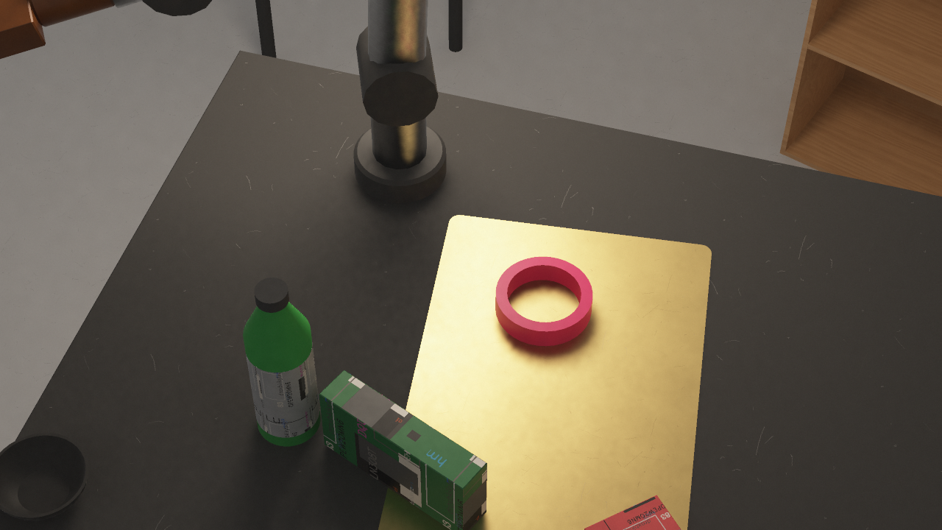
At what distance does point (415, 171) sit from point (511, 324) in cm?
22.3

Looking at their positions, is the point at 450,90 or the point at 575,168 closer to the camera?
the point at 575,168

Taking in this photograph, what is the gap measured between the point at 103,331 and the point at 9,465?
185mm

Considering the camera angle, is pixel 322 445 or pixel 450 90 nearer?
pixel 322 445

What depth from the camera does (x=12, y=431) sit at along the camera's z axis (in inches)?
107.80

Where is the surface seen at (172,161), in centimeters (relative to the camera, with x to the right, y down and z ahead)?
(-57.3, -19.9, 314.8)

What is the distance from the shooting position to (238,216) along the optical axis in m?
1.778

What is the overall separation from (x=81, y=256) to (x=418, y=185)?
1.386 m

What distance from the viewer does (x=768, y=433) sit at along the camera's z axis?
1.595 metres

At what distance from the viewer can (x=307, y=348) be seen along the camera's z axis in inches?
58.93

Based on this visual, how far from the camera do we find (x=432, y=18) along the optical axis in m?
3.422

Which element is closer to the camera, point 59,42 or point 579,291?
point 579,291

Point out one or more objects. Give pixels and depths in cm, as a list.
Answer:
- bottle [281,366]: 148.7 cm

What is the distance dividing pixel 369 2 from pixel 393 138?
169mm

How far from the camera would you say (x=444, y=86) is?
3.288 m

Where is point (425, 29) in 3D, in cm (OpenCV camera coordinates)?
(-4.6, -23.8, 165.7)

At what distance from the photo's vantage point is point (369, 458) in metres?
1.537

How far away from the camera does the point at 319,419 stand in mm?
1593
